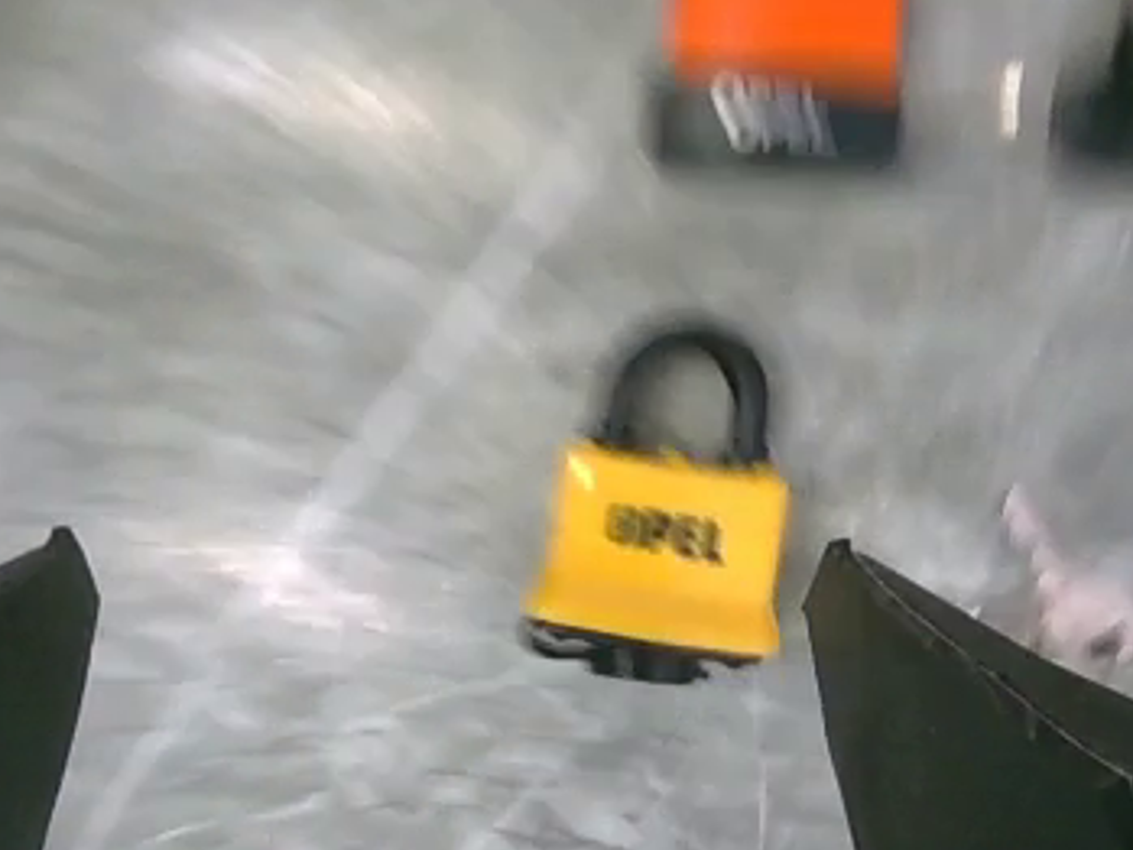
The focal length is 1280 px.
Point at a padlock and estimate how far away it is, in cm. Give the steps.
Pixel: (667, 546)
Endpoints: (647, 678), (675, 325)
Span in the image = √((675 − 647)² + (678 − 325)²) = 354 px
Physical span ≈ 7.1 cm
Depth = focal length × physical span ÷ span in the image = 1280 × 7.1 ÷ 354 = 25.7 cm
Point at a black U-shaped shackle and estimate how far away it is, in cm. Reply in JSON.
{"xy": [696, 335], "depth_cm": 26.0}
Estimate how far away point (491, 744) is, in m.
0.281
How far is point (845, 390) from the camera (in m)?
0.258
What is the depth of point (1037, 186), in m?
0.247
